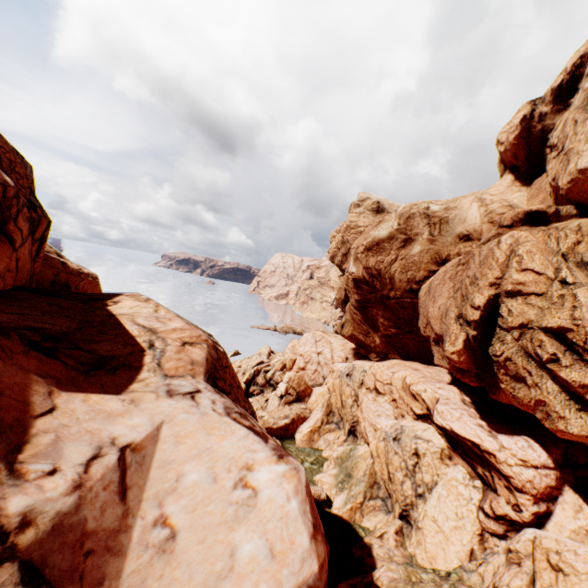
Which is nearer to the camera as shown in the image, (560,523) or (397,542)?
(560,523)

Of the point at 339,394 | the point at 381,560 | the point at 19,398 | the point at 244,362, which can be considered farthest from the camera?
the point at 244,362

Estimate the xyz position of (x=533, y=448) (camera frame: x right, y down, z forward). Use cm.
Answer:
(1181, 764, 1454)

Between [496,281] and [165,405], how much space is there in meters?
14.6

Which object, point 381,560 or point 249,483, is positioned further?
point 381,560

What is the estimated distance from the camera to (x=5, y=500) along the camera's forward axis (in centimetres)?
534

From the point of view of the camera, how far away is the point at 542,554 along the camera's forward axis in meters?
10.6

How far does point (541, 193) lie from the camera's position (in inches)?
716

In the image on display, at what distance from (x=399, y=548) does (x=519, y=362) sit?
13745mm

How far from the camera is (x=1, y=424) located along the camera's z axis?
6.43 m

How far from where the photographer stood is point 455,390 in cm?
1928

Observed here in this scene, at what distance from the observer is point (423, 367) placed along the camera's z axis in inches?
987

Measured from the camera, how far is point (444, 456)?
18.8 m

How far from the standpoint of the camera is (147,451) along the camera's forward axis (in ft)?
26.0

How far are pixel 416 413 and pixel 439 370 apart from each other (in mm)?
5673

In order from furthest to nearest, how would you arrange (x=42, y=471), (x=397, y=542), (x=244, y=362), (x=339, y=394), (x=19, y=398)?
1. (x=244, y=362)
2. (x=339, y=394)
3. (x=397, y=542)
4. (x=19, y=398)
5. (x=42, y=471)

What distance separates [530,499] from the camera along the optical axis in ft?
45.5

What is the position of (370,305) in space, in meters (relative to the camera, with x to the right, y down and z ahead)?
(7.41, 1.15, 28.36)

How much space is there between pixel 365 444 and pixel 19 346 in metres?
24.4

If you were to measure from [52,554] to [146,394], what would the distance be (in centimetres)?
469

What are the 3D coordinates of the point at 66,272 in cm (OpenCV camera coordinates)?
(-1650, -154, 2143)

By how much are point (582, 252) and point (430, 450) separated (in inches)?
552

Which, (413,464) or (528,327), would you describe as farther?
(413,464)
